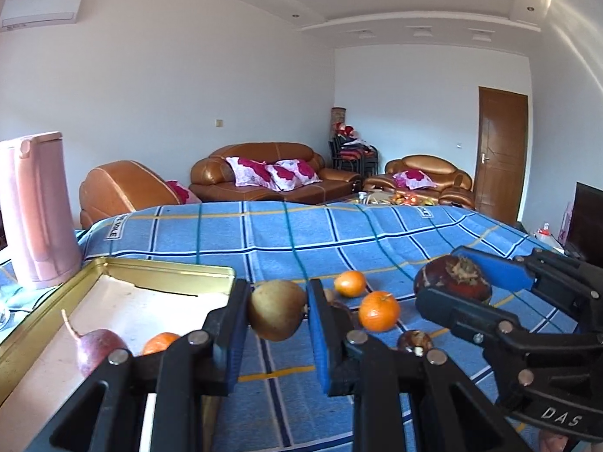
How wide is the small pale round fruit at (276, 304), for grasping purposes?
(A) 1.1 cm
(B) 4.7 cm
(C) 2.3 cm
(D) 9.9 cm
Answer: C
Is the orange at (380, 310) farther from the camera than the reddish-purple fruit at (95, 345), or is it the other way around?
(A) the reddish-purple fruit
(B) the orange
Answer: B
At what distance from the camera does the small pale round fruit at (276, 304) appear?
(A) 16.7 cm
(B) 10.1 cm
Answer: B
